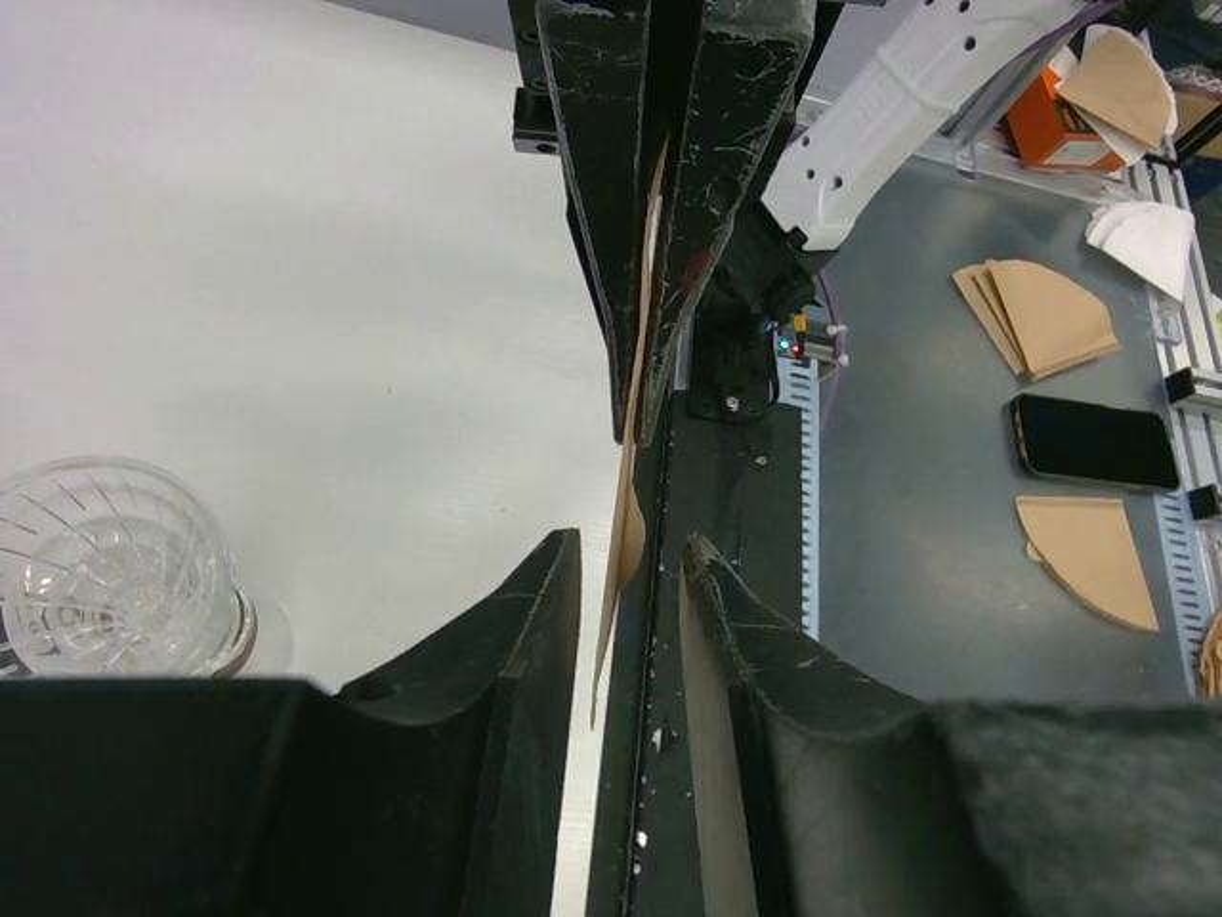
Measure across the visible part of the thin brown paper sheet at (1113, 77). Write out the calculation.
True size ≈ 10.7 cm
Edge pixels: (1082, 59), (1172, 111)
Apparent size = sqrt((1172 - 1082)^2 + (111 - 59)^2) = 104 px
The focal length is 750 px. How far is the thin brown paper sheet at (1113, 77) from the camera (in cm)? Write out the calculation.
Distance = focal length * true size / apparent size = 750 * 10.7 / 104 = 77.2 cm
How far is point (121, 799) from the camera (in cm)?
3.1
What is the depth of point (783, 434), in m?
0.626
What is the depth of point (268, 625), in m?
0.489
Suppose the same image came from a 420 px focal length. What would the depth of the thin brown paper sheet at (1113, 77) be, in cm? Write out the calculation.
Distance = focal length * true size / apparent size = 420 * 10.7 / 104 = 43.2 cm
